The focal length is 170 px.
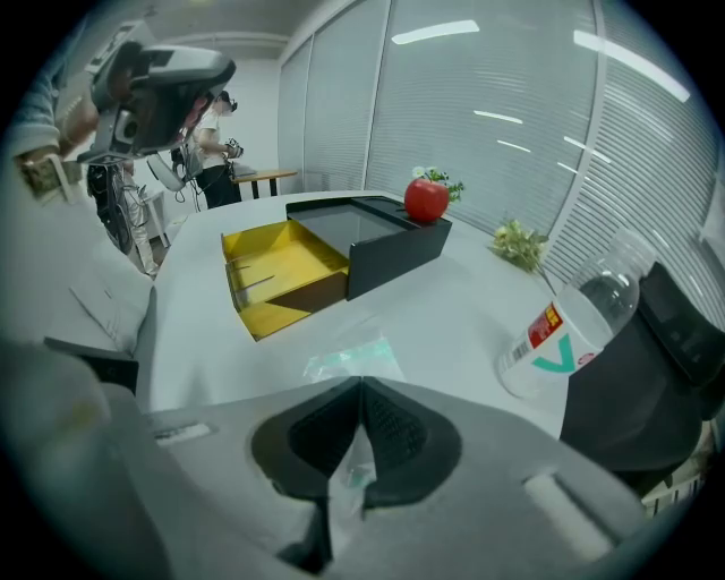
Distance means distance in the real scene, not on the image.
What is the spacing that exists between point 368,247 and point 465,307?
0.590ft

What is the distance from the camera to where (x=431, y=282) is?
0.283 meters

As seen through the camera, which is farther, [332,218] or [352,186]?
[352,186]

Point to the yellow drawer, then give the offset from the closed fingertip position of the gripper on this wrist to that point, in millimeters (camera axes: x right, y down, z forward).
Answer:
(279, 272), offset (-125, -82, 139)

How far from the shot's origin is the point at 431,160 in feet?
2.330

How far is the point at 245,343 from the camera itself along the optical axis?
6.17 inches

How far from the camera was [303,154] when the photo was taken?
156.3 cm

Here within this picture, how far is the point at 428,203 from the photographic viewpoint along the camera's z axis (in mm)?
256

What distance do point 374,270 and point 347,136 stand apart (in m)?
1.397

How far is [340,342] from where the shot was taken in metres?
0.177

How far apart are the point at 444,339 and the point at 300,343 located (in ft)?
0.555

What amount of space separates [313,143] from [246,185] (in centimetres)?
148.0

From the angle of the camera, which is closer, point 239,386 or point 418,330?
point 239,386

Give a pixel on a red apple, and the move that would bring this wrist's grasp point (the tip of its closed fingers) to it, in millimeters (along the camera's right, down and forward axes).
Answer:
(426, 199), offset (108, -204, 148)

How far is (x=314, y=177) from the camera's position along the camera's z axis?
156.2 cm

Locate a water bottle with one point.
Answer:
(566, 330)

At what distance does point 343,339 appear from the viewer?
0.181 meters

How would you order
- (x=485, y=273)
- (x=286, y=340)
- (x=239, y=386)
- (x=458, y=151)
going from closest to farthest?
(x=239, y=386)
(x=286, y=340)
(x=485, y=273)
(x=458, y=151)

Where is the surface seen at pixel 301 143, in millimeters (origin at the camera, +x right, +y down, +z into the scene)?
(-709, -1651, 1495)

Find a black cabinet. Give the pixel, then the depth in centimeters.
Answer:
(373, 245), 19.3 centimeters

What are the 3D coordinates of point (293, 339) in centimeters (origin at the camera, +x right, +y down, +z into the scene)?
(-7.6, 5.2, 17.2)
